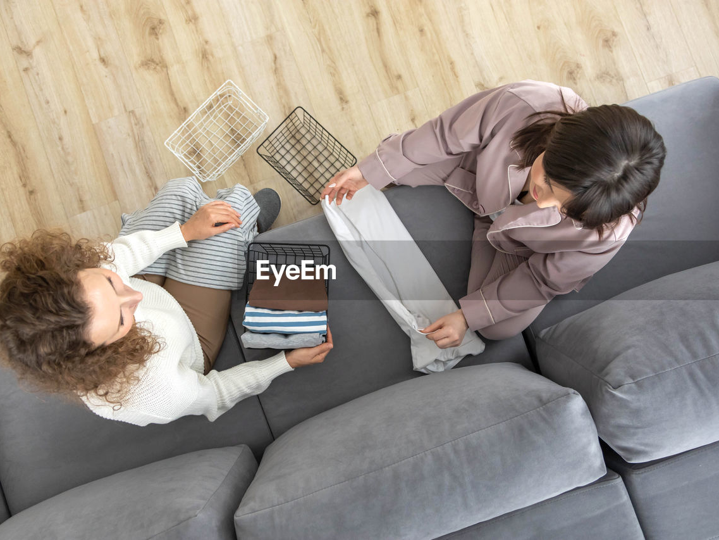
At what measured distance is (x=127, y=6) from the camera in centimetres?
181

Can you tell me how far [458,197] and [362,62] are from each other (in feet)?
2.52

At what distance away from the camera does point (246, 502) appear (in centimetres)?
95

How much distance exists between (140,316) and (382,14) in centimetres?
141

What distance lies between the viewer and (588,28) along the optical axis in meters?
1.81

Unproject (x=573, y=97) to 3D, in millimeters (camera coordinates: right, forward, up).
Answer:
(511, 1140, 410)

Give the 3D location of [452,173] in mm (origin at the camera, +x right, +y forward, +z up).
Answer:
(267, 1373, 278)

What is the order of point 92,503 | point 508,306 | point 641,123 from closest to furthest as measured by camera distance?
point 641,123 → point 92,503 → point 508,306

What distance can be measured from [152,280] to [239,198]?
34 cm

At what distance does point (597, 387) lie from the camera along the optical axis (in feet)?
3.25

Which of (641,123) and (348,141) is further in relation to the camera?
(348,141)

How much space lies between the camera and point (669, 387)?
3.08ft

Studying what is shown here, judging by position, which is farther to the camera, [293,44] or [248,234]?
[293,44]

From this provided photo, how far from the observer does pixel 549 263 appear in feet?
3.85

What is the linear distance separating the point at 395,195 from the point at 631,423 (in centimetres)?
83

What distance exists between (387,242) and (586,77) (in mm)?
1099

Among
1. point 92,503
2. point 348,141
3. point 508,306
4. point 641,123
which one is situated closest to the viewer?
point 641,123

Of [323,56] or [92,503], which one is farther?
[323,56]

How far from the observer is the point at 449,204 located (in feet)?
4.64

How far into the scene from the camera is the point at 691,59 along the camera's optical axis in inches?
71.0

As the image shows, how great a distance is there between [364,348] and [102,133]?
1306 mm

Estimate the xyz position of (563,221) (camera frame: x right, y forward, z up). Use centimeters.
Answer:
(48, 113, 11)

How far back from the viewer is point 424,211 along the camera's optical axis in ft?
4.61
